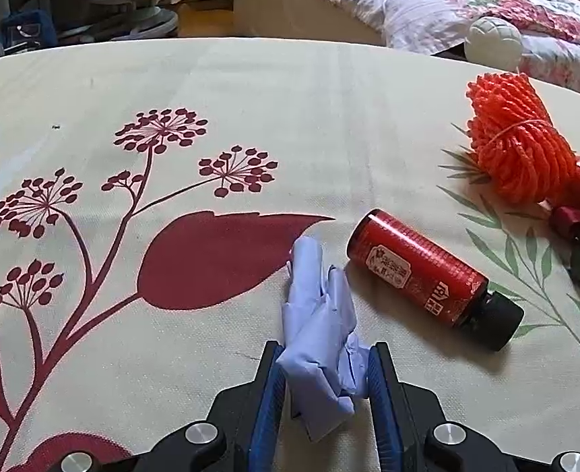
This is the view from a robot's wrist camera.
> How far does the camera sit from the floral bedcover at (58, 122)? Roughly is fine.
Roughly 10 inches
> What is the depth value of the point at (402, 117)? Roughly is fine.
Roughly 10 inches
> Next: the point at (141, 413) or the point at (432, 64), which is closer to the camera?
The point at (141, 413)
